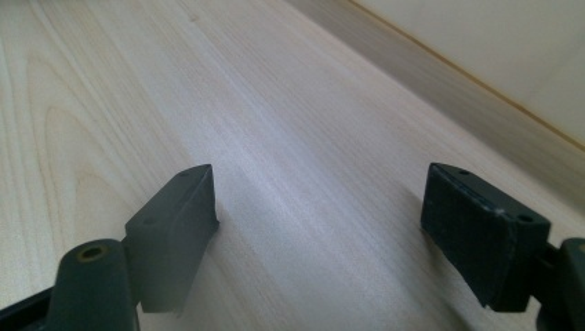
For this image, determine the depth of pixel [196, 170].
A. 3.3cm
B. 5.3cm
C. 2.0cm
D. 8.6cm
D
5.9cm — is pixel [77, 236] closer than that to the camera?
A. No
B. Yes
A
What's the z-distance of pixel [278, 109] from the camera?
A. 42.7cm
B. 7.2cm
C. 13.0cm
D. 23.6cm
C
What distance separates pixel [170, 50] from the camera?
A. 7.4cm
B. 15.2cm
B
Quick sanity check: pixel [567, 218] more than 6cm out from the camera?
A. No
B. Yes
B
